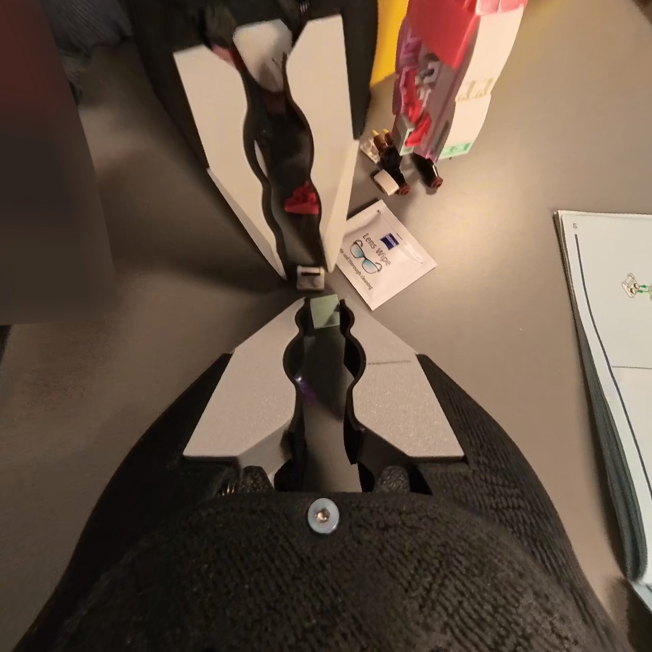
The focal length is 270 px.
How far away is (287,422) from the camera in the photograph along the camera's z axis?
0.236 ft

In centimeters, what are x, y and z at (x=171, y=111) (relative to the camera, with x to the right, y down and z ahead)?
(-6.7, -9.2, 11.8)

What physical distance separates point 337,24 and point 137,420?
0.647ft

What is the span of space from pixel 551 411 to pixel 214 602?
0.561 ft

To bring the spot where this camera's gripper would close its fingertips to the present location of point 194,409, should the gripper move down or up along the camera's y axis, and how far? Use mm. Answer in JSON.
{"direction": "down", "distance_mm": 37}

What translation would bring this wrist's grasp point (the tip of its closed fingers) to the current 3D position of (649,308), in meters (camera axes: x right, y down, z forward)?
(0.187, 0.003, 0.004)

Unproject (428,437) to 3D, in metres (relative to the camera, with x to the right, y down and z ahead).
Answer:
(0.025, 0.028, 0.068)

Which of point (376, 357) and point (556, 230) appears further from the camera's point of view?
point (556, 230)

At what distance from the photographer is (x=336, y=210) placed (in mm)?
137

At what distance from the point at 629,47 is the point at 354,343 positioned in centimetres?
34.1

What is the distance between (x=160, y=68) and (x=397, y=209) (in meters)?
0.134

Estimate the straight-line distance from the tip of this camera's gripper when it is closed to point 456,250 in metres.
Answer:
0.089

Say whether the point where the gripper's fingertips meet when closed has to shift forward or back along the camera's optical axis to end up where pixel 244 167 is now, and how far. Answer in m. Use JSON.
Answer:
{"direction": "back", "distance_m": 0.027}

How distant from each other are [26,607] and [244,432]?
15.7 centimetres

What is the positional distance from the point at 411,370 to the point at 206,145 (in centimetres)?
13.0

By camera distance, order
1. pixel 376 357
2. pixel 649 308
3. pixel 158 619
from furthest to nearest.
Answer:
pixel 649 308 > pixel 376 357 > pixel 158 619

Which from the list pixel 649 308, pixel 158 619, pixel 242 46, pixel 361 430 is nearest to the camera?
pixel 158 619

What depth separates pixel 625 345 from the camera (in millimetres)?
150

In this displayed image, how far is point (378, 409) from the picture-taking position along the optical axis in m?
0.075

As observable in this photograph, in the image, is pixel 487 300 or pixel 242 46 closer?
pixel 242 46

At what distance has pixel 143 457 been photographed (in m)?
0.064

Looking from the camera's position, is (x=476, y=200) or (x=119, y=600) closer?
(x=119, y=600)

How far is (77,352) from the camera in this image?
0.494 ft

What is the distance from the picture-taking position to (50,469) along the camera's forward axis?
13.5 cm

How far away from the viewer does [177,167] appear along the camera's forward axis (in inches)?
7.22

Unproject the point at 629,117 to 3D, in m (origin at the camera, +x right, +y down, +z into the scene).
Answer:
(0.219, -0.150, 0.197)

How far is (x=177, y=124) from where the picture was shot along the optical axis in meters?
0.120
